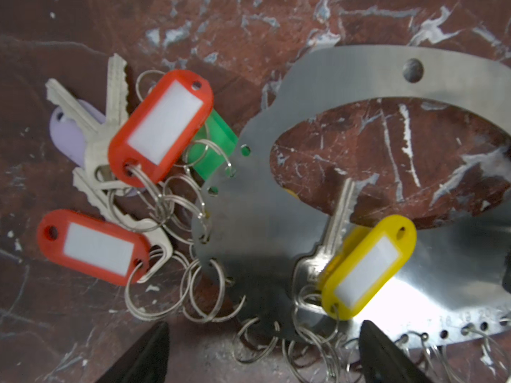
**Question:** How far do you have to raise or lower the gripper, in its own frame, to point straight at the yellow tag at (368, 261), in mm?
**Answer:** Up 24 mm.

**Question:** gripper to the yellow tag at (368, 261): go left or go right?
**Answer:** Right.

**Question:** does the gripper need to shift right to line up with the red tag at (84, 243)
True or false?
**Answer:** False.

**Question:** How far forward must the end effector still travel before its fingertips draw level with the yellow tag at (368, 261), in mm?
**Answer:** 14 mm.

